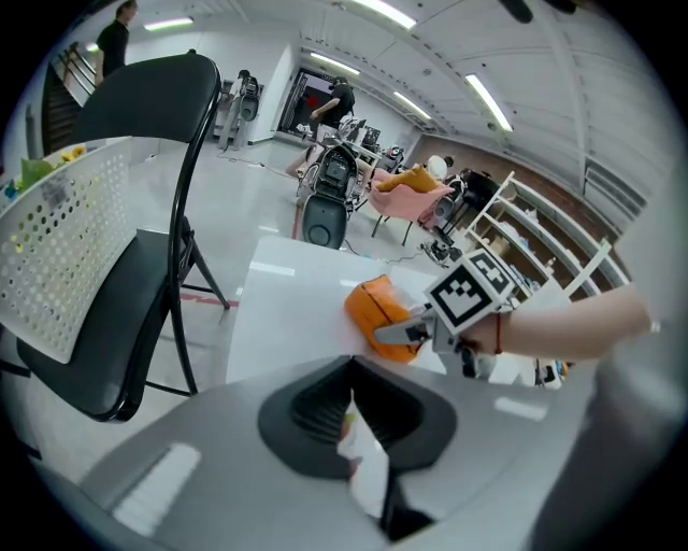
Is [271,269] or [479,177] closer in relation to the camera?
[271,269]

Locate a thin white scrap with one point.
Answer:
(363,469)

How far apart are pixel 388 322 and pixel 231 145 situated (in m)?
3.881

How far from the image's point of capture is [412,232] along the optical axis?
248.5 centimetres

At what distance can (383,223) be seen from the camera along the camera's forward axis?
2133 mm

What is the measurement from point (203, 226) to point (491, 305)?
1304 mm

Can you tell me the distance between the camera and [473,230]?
8.962 ft

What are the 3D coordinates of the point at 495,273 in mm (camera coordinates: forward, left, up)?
(144, -163, 2)

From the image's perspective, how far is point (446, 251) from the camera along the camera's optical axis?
2.188 meters

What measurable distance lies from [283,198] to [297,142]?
468.3cm

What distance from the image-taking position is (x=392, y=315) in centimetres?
24.8

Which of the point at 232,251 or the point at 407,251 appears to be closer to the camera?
the point at 232,251

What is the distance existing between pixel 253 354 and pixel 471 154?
5536 millimetres

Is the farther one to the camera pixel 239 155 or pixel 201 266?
pixel 239 155

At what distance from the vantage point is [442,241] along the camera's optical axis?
10.503 feet

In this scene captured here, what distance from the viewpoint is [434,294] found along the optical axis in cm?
17.4

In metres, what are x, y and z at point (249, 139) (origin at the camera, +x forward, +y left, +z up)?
(2.438, 2.045, 2.818)

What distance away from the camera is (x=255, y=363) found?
18.0 centimetres
